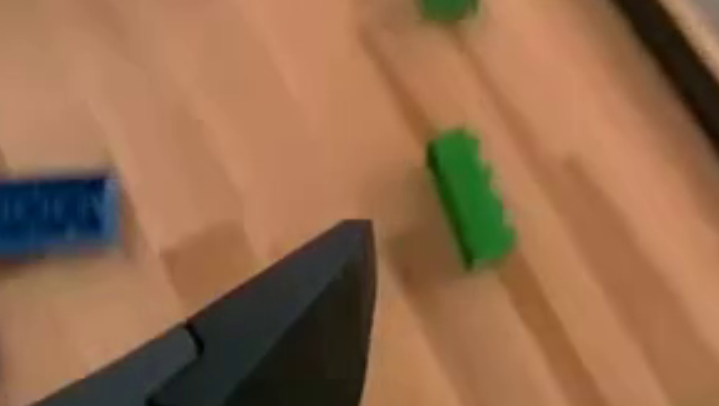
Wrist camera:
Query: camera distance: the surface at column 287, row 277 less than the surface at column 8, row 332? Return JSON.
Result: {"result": true}
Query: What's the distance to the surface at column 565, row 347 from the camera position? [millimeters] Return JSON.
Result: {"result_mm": 390}
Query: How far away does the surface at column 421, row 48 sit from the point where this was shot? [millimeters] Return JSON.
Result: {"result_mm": 439}
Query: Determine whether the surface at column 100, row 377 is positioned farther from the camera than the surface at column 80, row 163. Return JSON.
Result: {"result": false}
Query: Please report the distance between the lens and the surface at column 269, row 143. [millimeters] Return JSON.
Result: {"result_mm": 421}
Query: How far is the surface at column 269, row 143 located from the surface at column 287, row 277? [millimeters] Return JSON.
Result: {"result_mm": 336}
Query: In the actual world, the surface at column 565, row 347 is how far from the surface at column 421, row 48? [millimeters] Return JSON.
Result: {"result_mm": 175}
